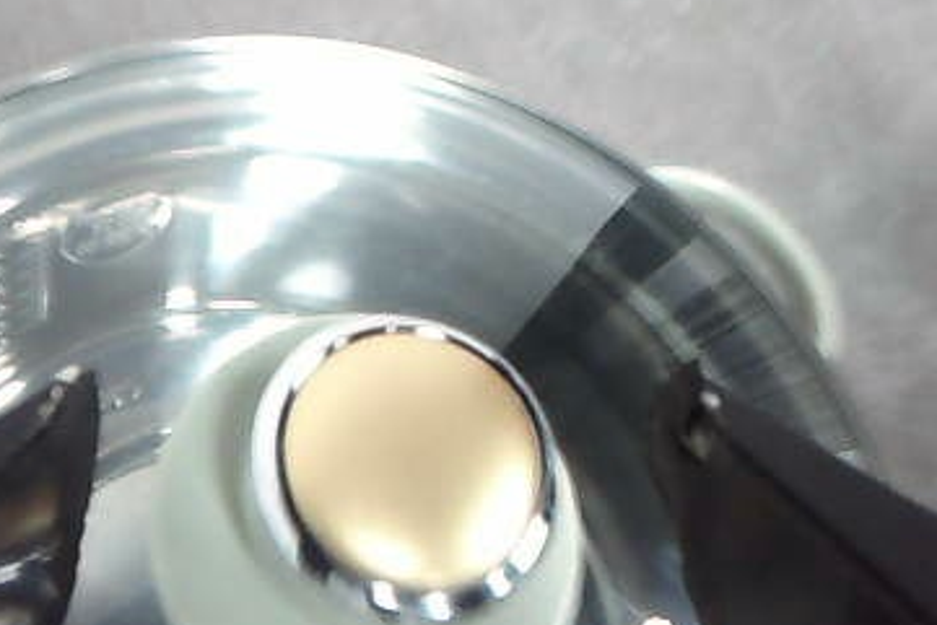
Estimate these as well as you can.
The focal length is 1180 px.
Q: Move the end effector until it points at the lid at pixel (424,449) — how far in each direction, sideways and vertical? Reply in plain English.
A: Aiming the tool tip at the lid at pixel (424,449) without moving forward requires 7mm to the right and 26mm down.
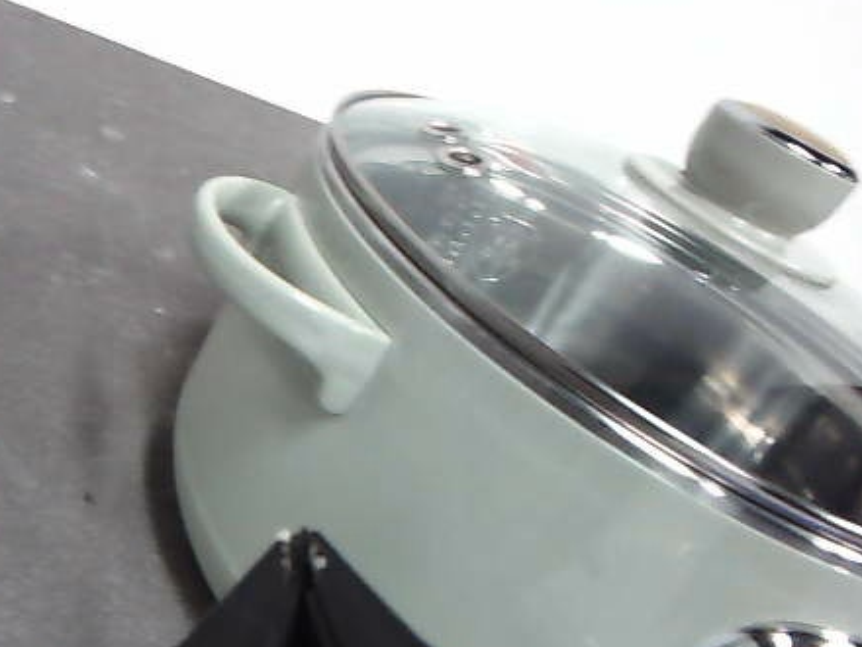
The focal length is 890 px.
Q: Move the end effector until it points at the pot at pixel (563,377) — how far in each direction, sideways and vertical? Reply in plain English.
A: Aiming the tool tip at the pot at pixel (563,377) without moving forward requires 55mm to the right and 8mm up.
